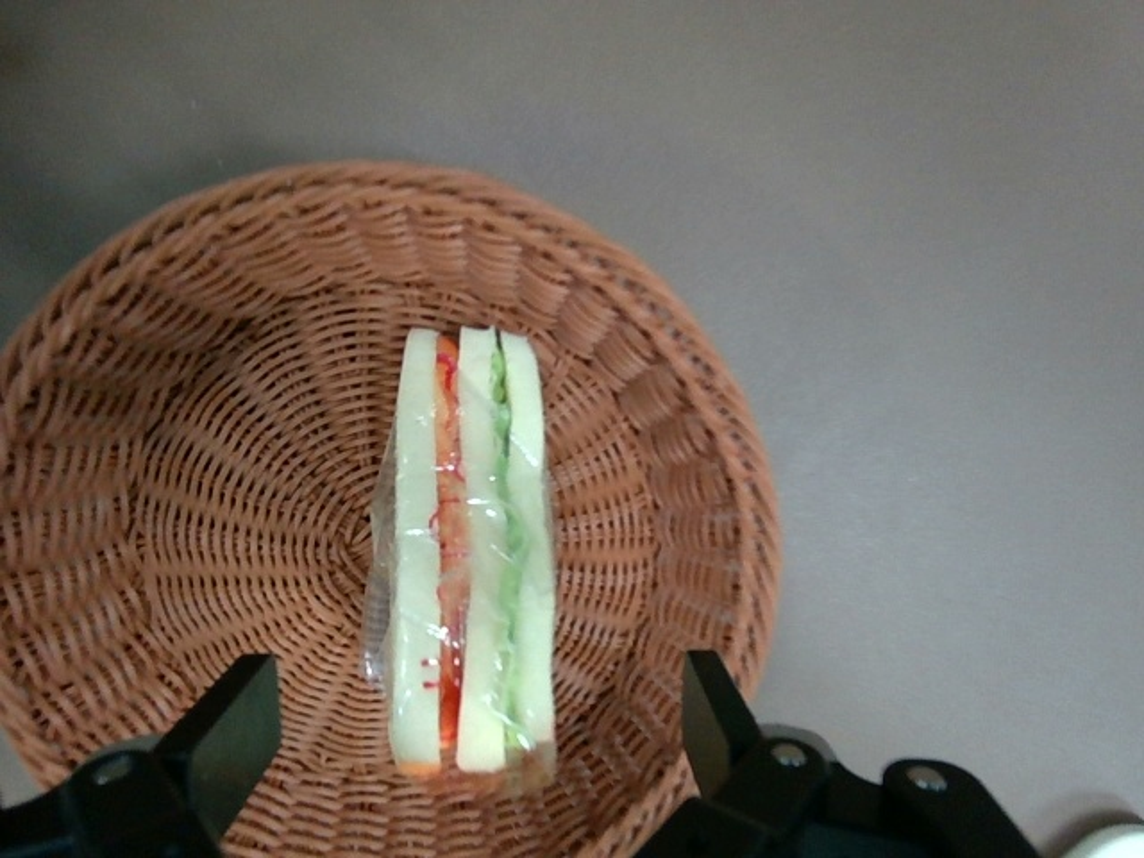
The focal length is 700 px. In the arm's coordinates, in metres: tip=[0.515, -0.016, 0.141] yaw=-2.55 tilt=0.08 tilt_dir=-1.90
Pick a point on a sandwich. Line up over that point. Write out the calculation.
Sandwich: pixel (467, 535)
Spot straight below the gripper: (525, 598)
Gap right in the picture ≈ -0.018 m
Gap up in the picture ≈ 0.017 m
Picture right, in the arm's axes = (cos(yaw), sin(yaw)) = (cos(-2.55), sin(-2.55)) = (-0.830, -0.558)
Picture up, in the arm's axes = (-sin(yaw), cos(yaw)) = (0.558, -0.830)
Move = gap right × picture right + gap up × picture up = -0.018 × (-0.830, -0.558) + 0.017 × (0.558, -0.830) = (0.024, -0.004) m
Target = tip + move = (0.515, -0.016) + (0.024, -0.004) = (0.539, -0.020) m
Length of the move = √(0.024² + (-0.004)²) = 0.024 m
Already lined up (within 0.02 m)? 0.024 ≥ 0.02, so no
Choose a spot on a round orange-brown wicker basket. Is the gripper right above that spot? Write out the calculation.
Round orange-brown wicker basket: pixel (199, 413)
Spot straight below the gripper: (525, 598)
Gap right in the picture ≈ -0.127 m
Gap up in the picture ≈ 0.051 m
Picture right, in the arm's axes = (cos(yaw), sin(yaw)) = (cos(-2.55), sin(-2.55)) = (-0.830, -0.558)
Picture up, in the arm's axes = (-sin(yaw), cos(yaw)) = (0.558, -0.830)
Move = gap right × picture right + gap up × picture up = -0.127 × (-0.830, -0.558) + 0.051 × (0.558, -0.830) = (0.134, 0.029) m
Target = tip + move = (0.515, -0.016) + (0.134, 0.029) = (0.649, 0.013) m
Length of the move = √(0.134² + 0.029²) = 0.137 m
Lined up (within 0.02 m)? 0.137 ≥ 0.02, so no
